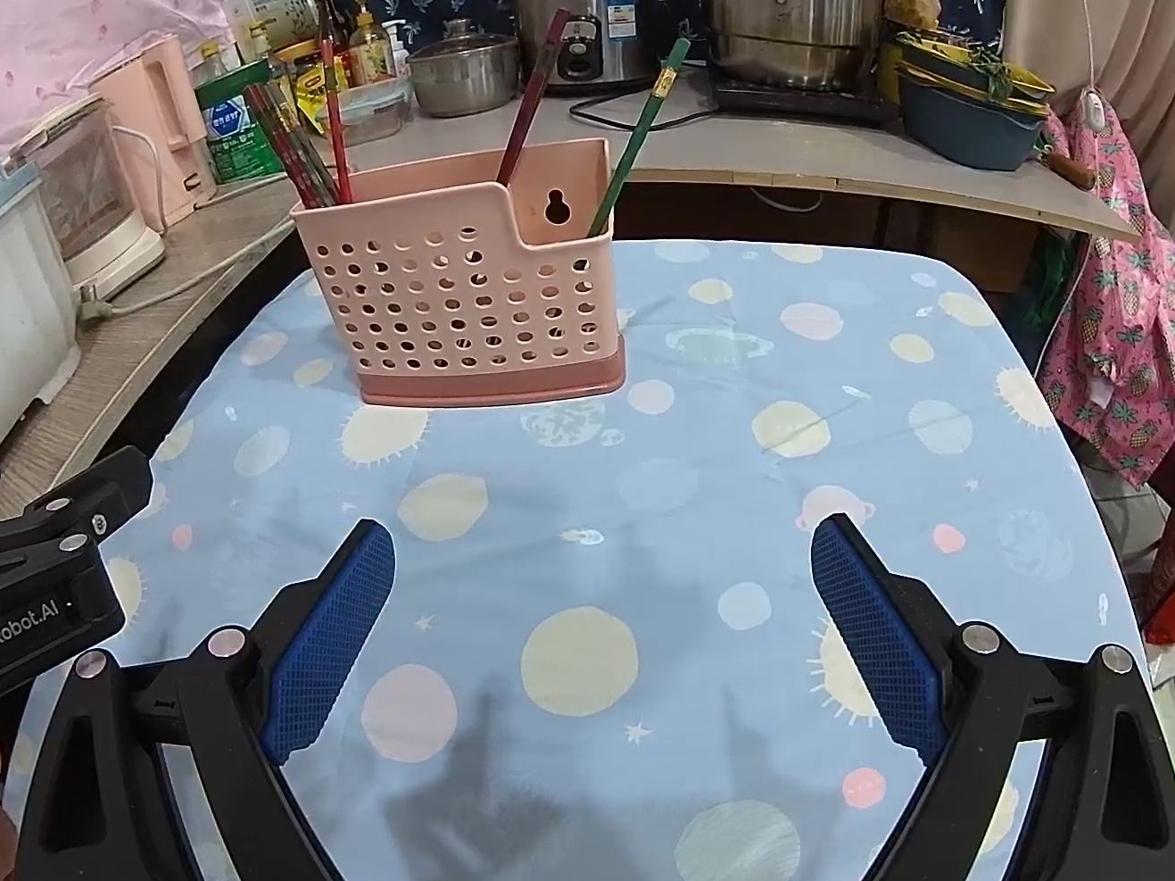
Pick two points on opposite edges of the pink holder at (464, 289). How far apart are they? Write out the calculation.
Actual size ~ 15.9 cm
Edge pixels: (447, 157), (476, 405)
Apparent size = sqrt((476 - 447)**2 + (405 - 157)**2) = 250 px
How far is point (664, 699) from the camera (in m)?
0.208
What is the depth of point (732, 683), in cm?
21.0
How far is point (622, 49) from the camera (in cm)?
75.6
